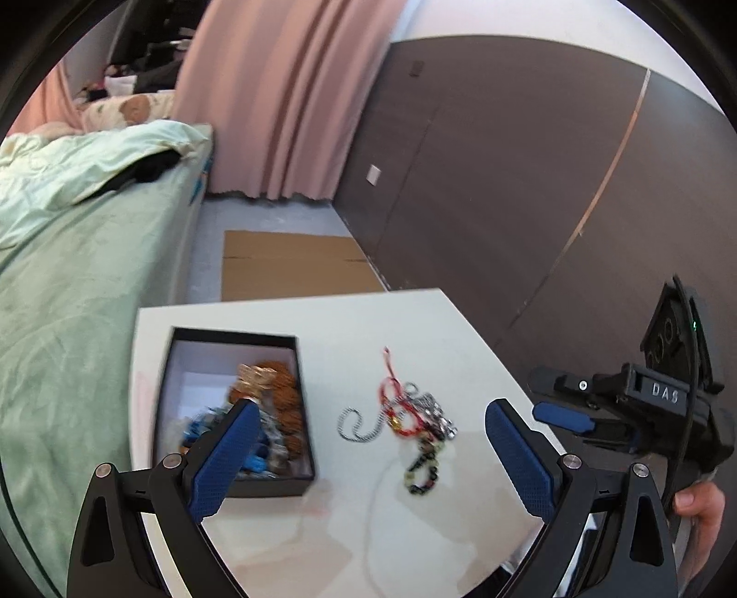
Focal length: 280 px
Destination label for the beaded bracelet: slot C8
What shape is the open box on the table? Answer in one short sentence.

The open box is rectangular.

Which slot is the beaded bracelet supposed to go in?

Slot C8

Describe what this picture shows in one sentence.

A gripper with blue pads reaches over a white table holding an open box of small items and a pile of jewelry, with a bed and pink curtains behind it.

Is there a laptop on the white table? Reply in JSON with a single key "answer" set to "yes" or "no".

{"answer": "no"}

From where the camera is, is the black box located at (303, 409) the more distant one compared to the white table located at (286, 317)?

No

